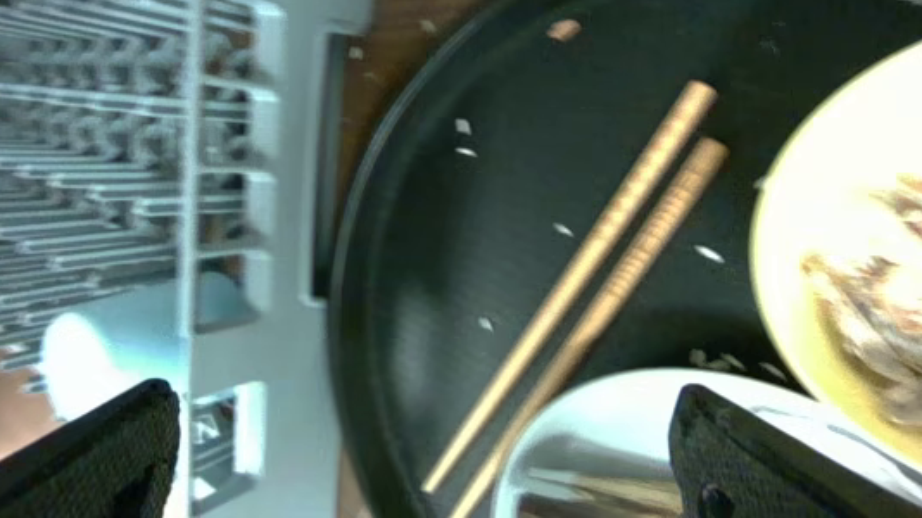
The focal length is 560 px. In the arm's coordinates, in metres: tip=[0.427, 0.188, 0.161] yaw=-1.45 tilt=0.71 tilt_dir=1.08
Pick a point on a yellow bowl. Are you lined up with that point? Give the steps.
Yellow bowl: pixel (881, 130)
Spot straight below the gripper: (654, 277)
Error right in the picture ~ 0.068 m
Error up in the picture ~ 0.054 m
Picture right, in the arm's axes = (cos(yaw), sin(yaw)) = (cos(-1.45), sin(-1.45)) = (0.121, -0.993)
Picture up, in the arm's axes = (-sin(yaw), cos(yaw)) = (0.993, 0.121)
Move = error right * picture right + error up * picture up = 0.068 * (0.121, -0.993) + 0.054 * (0.993, 0.121) = (0.062, -0.061) m
New position = tip + move = (0.427, 0.188) + (0.062, -0.061) = (0.489, 0.127) m
Distance to move = sqrt(0.062**2 + (-0.061)**2) = 0.087 m
Lined up (within 0.02 m)? 0.087 >= 0.02, so no
